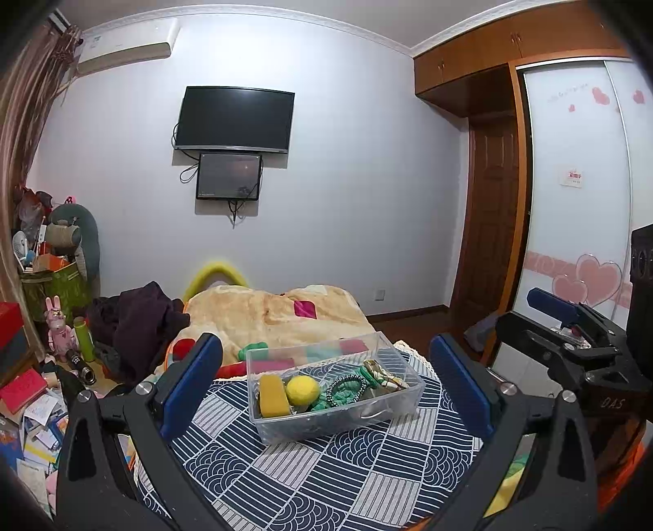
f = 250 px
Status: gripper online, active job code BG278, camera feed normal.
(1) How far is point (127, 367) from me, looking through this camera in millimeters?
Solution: around 530 mm
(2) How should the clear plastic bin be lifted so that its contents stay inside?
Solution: Grip it firmly on opposite sides and keep it level as you lift, since it has loose items in it and appears to be open on top.
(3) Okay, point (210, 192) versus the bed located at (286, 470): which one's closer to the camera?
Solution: the bed located at (286, 470)
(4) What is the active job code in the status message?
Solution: The active job code is BG278.
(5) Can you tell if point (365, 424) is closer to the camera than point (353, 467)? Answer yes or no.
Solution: no
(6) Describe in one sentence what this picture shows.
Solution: A robot gripper's view of a bedroom with a clear bin of small items on patterned navy and white fabric, a screen on the pale wall, clutter on the left and a wardrobe with heart designs on the right.
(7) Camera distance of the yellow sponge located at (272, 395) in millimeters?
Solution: around 292 mm
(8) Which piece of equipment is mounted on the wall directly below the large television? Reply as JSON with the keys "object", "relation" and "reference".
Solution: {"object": "smaller dark flat panel", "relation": "under", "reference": "large television"}
